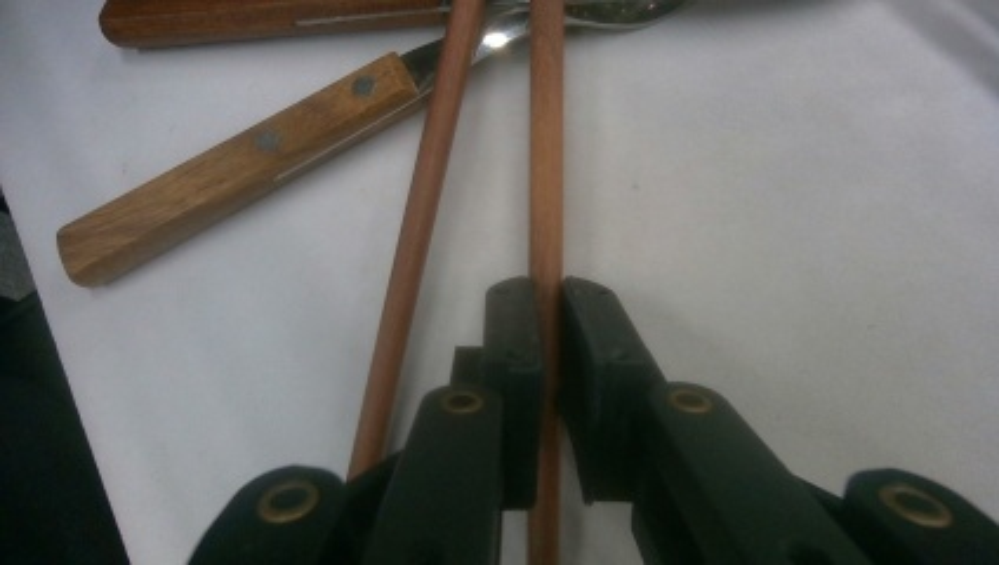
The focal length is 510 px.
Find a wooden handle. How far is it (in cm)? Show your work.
Pixel: (144, 222)
Edges: (63, 266), (411, 81)
Apparent size = √((411 − 63)² + (266 − 81)²) = 394 px
Actual size ≈ 9.6 cm
Distance = focal length × actual size / apparent size = 510 × 9.6 / 394 = 12.4 cm
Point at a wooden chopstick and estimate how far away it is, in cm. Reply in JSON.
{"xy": [462, 31], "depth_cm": 10.9}
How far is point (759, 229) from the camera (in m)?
0.111
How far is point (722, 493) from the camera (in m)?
0.051
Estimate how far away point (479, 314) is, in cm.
11.6
